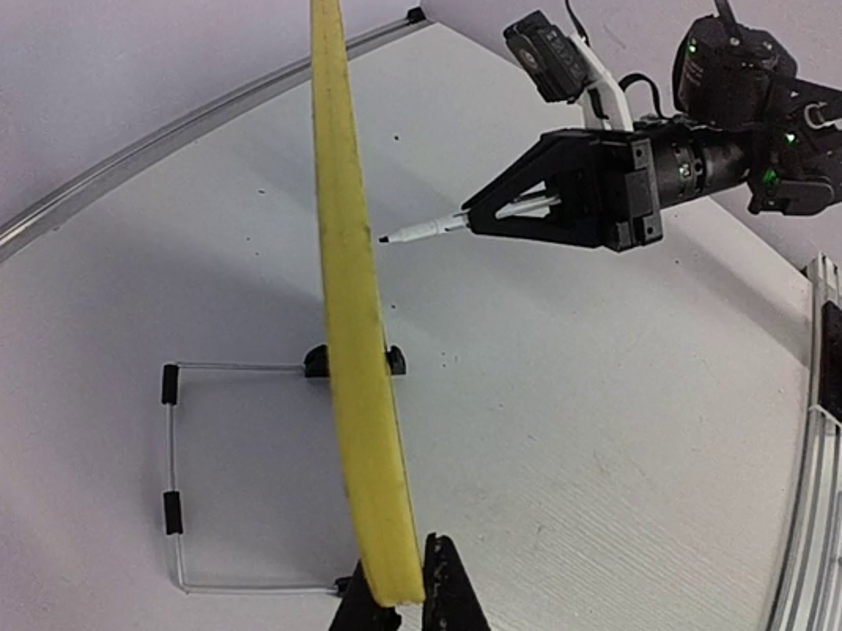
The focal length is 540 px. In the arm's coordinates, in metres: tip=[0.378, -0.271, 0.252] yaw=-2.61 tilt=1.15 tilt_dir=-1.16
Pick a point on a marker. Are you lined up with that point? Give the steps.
Marker: pixel (534, 202)
Spot straight below the gripper: (314, 619)
Offset right in the image ≈ 0.098 m
Offset up in the image ≈ 0.220 m
Image right, in the arm's axes = (cos(yaw), sin(yaw)) = (cos(-2.61), sin(-2.61)) = (-0.862, -0.507)
Image up, in the arm's axes = (-sin(yaw), cos(yaw)) = (0.507, -0.862)
Move = offset right · image right + offset up · image up = 0.098 · (-0.862, -0.507) + 0.220 · (0.507, -0.862) = (0.027, -0.239) m
Goal = tip + move = (0.378, -0.271) + (0.027, -0.239) = (0.405, -0.510) m
Distance to move = √(0.027² + (-0.239)²) = 0.241 m
Lined up (within 0.02 m)? 0.241 ≥ 0.02, so no
